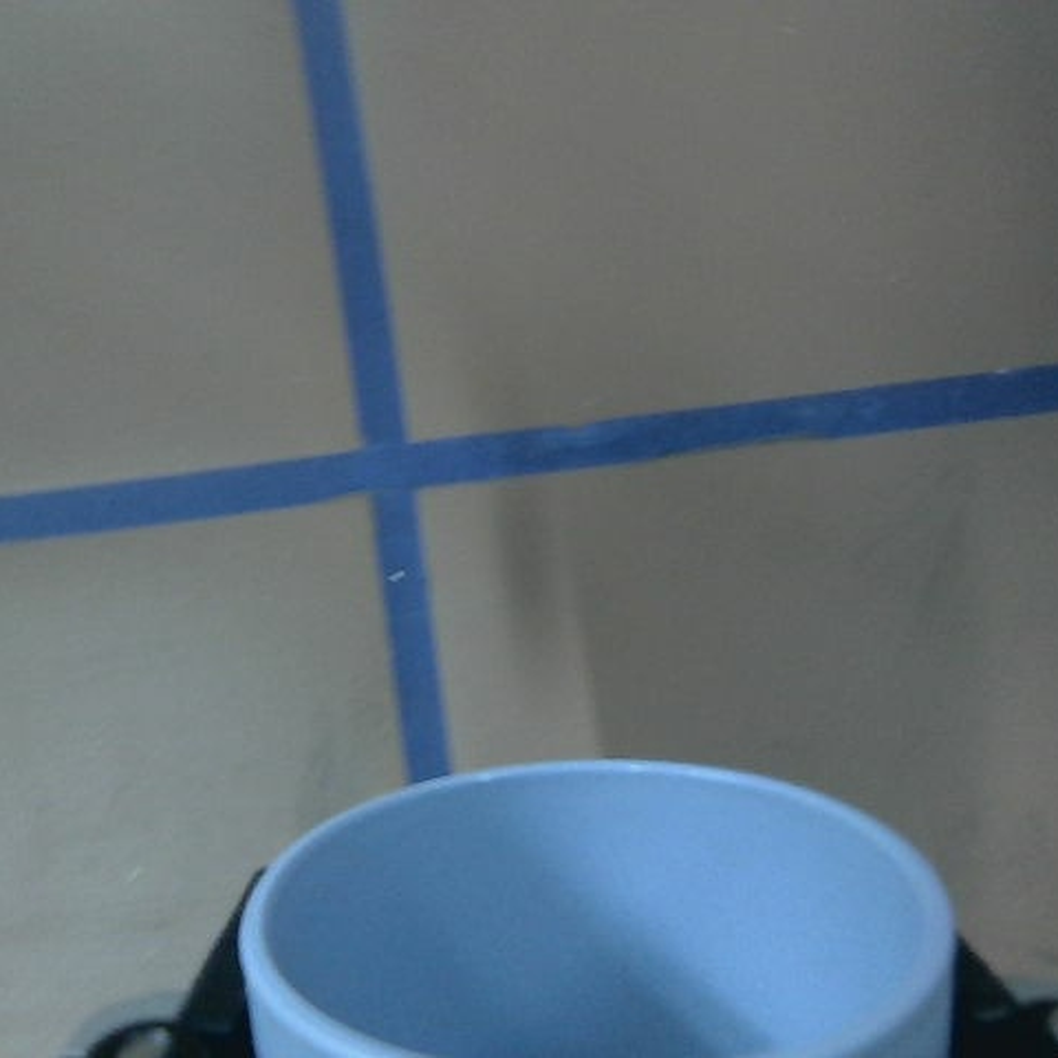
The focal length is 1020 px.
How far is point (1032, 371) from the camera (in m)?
0.212
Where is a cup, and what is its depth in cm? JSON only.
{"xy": [605, 909], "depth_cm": 14.4}
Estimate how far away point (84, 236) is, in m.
0.208
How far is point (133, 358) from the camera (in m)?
0.210
